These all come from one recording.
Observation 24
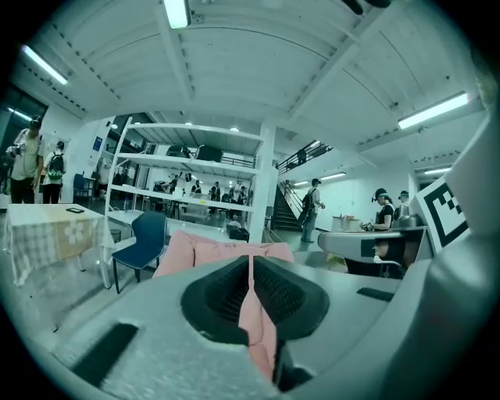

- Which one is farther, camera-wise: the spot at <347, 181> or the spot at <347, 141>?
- The spot at <347, 181>.
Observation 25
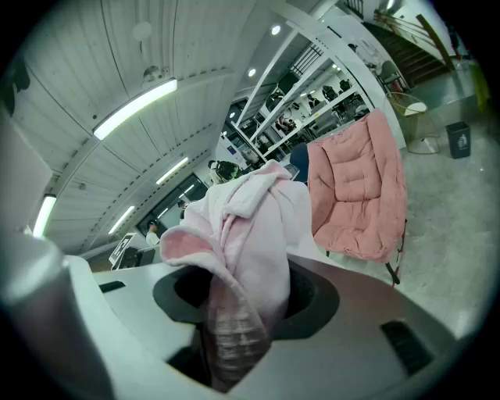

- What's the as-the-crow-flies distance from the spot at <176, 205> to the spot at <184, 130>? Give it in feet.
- Roughly 9.4 ft.
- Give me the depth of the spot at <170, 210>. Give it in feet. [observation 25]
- Roughly 13.4 ft.
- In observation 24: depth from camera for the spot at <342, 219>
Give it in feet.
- Roughly 10.8 ft.
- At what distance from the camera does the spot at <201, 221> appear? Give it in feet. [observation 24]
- Roughly 6.6 ft.
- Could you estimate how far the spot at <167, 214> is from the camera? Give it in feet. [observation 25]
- Roughly 13.3 ft.
